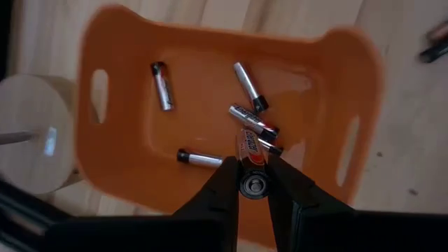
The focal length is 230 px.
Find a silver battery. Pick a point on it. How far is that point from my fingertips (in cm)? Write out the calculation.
Where the fingertips would meet: at (246, 167), depth ≈ 11.0 cm
Silver battery: at (157, 66), depth ≈ 22.4 cm
Forward = object depth - fingertip depth = 22.4 - 11.0 = 11.4 cm
Right of the fingertips ≈ -7.7 cm
Down from the fingertips ≈ -8.0 cm
Distance = √(forward² + right² + down²) = √(11.4² + (-7.7)² + (-8.0)²) = 15.9 cm
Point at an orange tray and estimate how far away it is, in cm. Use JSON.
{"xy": [318, 75], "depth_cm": 19.7}
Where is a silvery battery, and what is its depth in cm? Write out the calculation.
Position in the image: (268, 132)
Opposite edges: (229, 109), (276, 137)
Span in the image = √((276 - 229)² + (137 - 109)²) = 55 px
True span ≈ 4.9 cm
Depth = focal length × true span / span in the image = 230 × 4.9 / 55 = 20.5 cm
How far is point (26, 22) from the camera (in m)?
0.279
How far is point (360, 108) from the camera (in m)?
0.138
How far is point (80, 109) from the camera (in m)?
0.179
